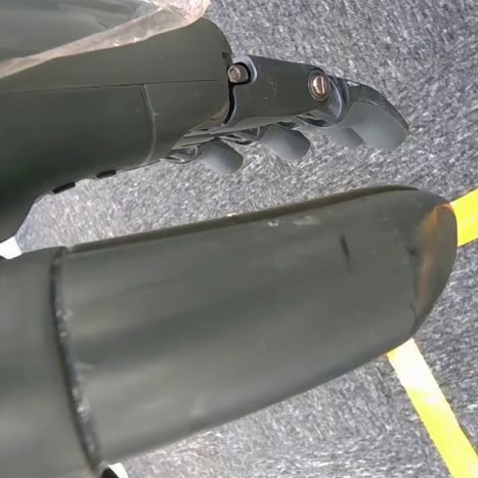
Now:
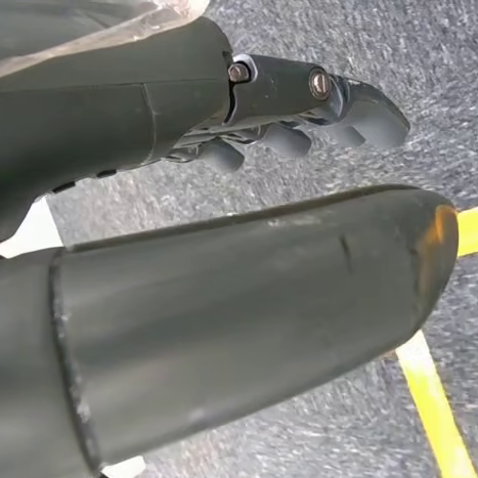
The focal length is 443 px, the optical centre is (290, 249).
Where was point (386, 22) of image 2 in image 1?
[333, 46]
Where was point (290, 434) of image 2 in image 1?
[298, 468]
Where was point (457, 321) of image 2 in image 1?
[444, 322]
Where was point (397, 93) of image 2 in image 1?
hidden
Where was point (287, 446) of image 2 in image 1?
out of view
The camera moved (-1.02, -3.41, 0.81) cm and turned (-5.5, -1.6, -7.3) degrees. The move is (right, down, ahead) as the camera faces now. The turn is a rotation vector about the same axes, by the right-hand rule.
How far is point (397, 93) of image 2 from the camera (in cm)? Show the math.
Same point in image 1: hidden, so can't triangulate
Estimated depth ≈ 64.9 cm
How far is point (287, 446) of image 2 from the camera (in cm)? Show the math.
Same point in image 1: out of view, so can't triangulate
Estimated depth ≈ 104.4 cm
